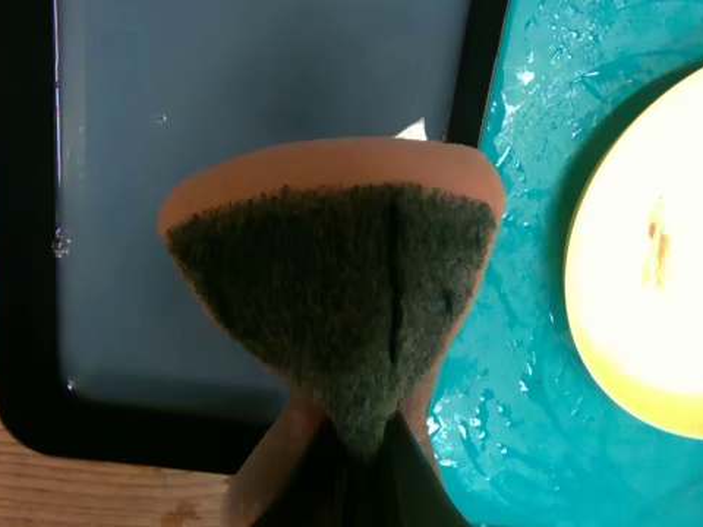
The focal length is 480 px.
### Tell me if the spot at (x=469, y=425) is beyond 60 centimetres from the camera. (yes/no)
no

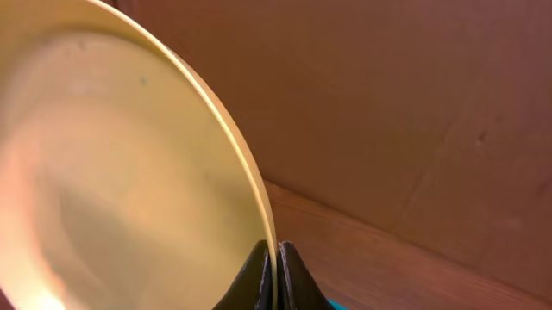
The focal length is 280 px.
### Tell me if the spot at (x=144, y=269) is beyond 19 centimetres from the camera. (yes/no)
no

